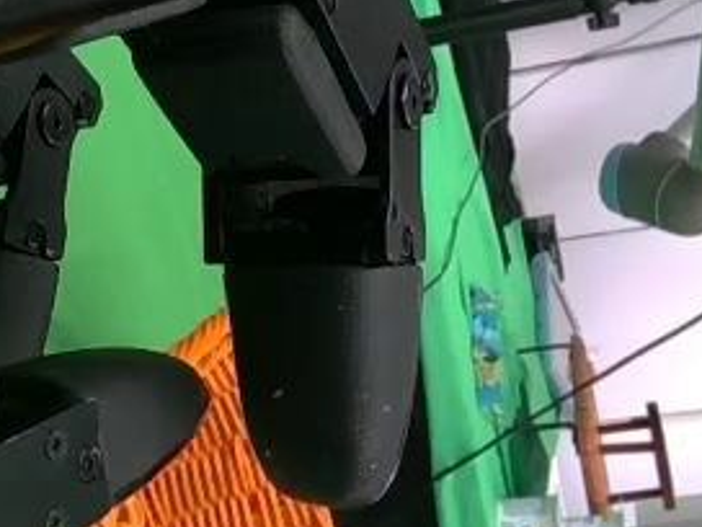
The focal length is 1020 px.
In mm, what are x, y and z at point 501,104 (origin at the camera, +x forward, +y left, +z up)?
(1241, -183, 194)

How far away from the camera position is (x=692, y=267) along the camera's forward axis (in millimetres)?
2050

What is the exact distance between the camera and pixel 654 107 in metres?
1.930

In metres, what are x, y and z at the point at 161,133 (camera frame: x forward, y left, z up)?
(0.532, 0.101, 0.069)

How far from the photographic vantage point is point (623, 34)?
1.893m

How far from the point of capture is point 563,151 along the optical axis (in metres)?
2.000

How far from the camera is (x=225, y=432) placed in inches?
17.76

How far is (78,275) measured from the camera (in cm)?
42.8

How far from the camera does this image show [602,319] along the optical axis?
2121 millimetres

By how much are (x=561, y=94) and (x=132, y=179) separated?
5.143 ft

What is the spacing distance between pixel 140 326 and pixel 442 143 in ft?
1.772

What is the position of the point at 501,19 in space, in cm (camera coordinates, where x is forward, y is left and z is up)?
(80.1, -11.9, 19.3)

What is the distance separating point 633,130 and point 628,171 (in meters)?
0.443

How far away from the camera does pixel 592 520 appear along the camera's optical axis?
0.988 metres

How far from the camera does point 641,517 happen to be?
1.595 metres
